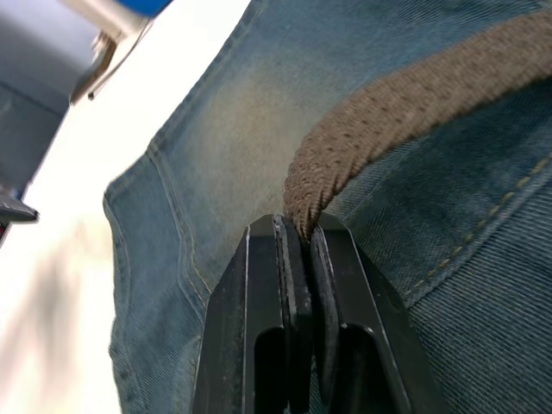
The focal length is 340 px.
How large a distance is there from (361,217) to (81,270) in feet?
0.904

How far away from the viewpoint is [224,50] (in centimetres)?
28.4

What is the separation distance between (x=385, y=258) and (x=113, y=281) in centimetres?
20.9

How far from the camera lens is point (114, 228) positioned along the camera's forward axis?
282mm

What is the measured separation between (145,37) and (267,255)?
56.1 cm

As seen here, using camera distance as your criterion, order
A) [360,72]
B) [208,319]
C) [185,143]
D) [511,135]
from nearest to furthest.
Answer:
[208,319] < [511,135] < [360,72] < [185,143]

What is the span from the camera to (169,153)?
0.274 m

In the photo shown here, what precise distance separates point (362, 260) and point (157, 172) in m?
0.236

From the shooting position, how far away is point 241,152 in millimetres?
202

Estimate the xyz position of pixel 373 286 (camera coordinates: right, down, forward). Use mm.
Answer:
(19, 16, 65)

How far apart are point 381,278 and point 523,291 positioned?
3.7 cm

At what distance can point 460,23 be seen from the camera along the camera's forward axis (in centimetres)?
12.4

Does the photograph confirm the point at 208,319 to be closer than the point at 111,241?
Yes

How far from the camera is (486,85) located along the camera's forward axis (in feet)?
0.266

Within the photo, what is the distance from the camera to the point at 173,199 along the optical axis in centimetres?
23.6

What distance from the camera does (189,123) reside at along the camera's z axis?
0.275 meters

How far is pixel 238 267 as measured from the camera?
6.8cm

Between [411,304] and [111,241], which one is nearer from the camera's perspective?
[411,304]

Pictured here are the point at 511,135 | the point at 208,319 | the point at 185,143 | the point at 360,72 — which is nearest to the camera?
the point at 208,319

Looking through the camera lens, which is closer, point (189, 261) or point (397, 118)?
point (397, 118)

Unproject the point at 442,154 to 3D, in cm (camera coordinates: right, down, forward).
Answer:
(4.8, -1.4, 9.6)

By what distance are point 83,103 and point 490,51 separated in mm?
732

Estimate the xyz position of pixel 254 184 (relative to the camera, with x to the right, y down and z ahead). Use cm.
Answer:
(-1.1, -1.0, 17.9)
